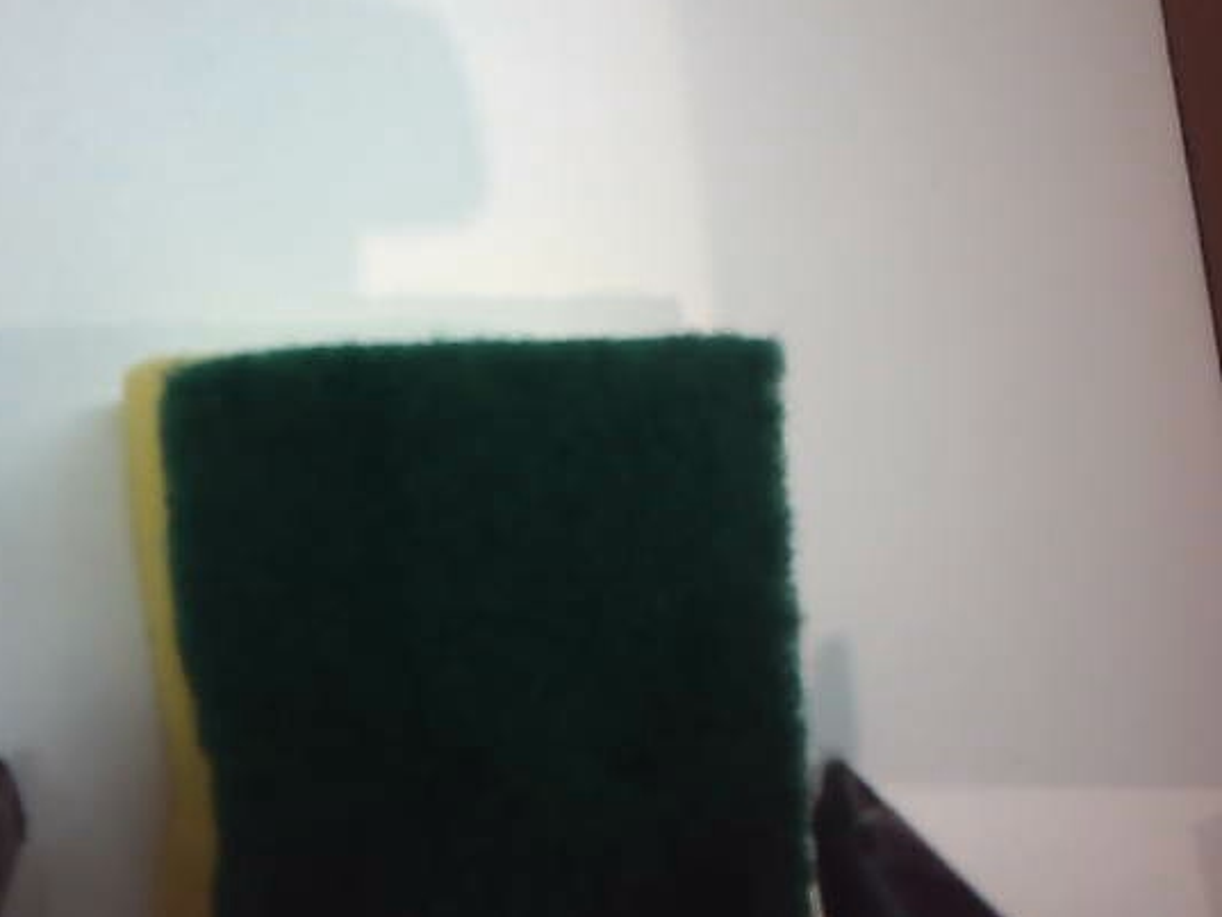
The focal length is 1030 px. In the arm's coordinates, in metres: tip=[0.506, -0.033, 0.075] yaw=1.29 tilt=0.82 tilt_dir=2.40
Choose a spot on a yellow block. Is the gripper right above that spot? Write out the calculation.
Yellow block: pixel (178, 870)
Where the gripper would land: (392, 788)
Gap right in the image ≈ -0.015 m
Gap up in the image ≈ -0.012 m
Image right, in the arm's axes = (cos(yaw), sin(yaw)) = (cos(1.29), sin(1.29)) = (0.277, 0.961)
Image up, in the arm's axes = (-sin(yaw), cos(yaw)) = (-0.961, 0.277)
Move = gap right × image right + gap up × image up = -0.015 × (0.277, 0.961) + (-0.012) × (-0.961, 0.277) = (0.007, -0.018) m
New position = tip + move = (0.506, -0.033) + (0.007, -0.018) = (0.513, -0.051) m
Distance to move = √(0.007² + (-0.018)²) = 0.019 m
Lined up (within 0.02 m)? 0.019 < 0.02, so yes
